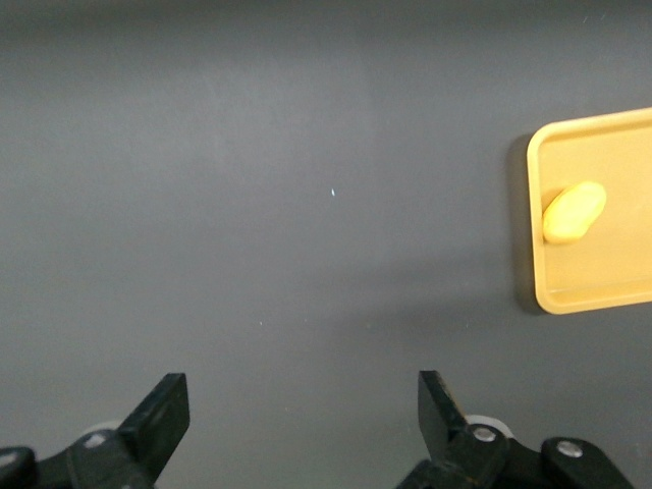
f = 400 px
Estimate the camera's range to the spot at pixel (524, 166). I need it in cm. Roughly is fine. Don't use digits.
fifty-five centimetres
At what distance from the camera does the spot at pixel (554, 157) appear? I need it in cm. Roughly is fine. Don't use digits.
fifty-four centimetres
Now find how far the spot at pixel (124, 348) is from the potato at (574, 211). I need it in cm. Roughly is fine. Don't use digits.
sixty-six centimetres
